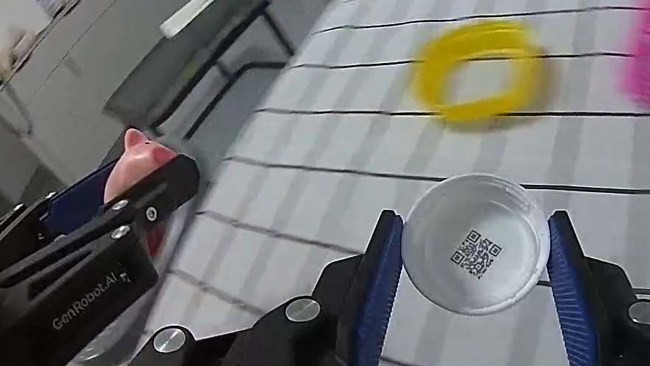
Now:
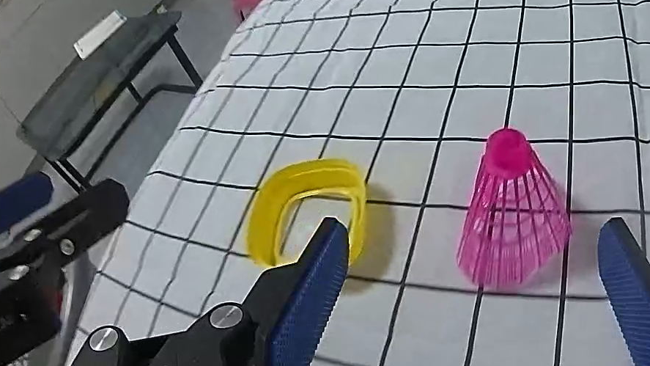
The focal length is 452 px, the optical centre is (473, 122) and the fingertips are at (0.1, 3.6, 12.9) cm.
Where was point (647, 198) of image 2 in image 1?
out of view
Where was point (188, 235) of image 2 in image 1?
[344, 107]
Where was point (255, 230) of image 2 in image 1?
[423, 91]
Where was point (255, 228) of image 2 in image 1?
[423, 89]
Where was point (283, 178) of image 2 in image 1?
[445, 44]
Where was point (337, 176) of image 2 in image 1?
[498, 37]
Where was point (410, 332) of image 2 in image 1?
[581, 152]
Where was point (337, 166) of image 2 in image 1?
[498, 28]
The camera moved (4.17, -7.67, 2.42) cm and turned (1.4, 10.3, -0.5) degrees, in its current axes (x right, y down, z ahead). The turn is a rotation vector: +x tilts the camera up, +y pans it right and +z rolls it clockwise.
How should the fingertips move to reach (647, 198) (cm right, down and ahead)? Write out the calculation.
Same point in image 1: out of view, so can't triangulate
Depth ≈ 21.9 cm
Right of the camera ≈ 9.0 cm
Down from the camera ≈ 3.9 cm
From the fingertips = (right, down, depth) - fingertips = (9.0, 3.9, 21.9) - (0.1, 3.6, 12.9) = (8.9, 0.3, 9.0) cm
Would closing now pinch that exact spot? no
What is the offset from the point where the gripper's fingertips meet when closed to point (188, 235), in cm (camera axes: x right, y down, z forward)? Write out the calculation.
Same point in image 1: (344, 107)
Lens distortion: too large to triangulate
Depth ≈ 24.7 cm
Right of the camera ≈ -18.7 cm
Down from the camera ≈ 7.4 cm
From the fingertips = (right, down, depth) - fingertips = (-18.7, 7.4, 24.7) - (0.1, 3.6, 12.9) = (-18.8, 3.8, 11.8) cm
Would closing now pinch that exact spot? no
